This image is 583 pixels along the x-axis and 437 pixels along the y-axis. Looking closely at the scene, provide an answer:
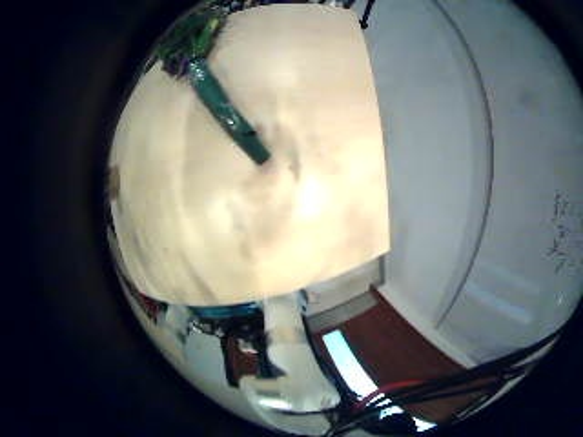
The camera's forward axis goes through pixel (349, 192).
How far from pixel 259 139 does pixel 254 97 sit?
0.270 feet

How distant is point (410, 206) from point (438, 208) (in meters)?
0.205

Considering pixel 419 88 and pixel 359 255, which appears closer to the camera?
pixel 359 255

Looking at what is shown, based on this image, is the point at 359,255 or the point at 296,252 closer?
the point at 296,252

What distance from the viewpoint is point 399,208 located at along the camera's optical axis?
962 millimetres

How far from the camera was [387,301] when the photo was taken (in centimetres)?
112.8

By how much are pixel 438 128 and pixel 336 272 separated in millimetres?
748

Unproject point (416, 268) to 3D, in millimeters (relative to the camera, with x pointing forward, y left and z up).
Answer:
(911, -515, -592)

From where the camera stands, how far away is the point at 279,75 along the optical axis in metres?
0.189

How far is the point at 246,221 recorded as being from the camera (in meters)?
0.213

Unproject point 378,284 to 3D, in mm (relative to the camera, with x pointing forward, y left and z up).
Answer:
(1372, -323, -1068)

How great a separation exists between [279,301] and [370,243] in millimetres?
290

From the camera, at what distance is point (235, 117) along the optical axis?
0.489 ft

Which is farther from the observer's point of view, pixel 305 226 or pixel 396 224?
pixel 396 224

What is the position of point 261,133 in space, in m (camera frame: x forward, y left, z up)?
(0.202, 0.155, 0.103)

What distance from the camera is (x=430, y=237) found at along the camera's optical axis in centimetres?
75.7

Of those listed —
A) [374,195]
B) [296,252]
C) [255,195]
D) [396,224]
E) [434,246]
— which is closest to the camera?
[255,195]

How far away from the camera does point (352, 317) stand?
1033mm

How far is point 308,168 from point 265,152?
0.085m

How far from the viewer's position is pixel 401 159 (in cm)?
84.6

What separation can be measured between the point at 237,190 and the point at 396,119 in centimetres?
89.7

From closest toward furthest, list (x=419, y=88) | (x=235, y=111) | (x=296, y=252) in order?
(x=235, y=111), (x=296, y=252), (x=419, y=88)

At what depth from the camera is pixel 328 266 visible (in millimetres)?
307
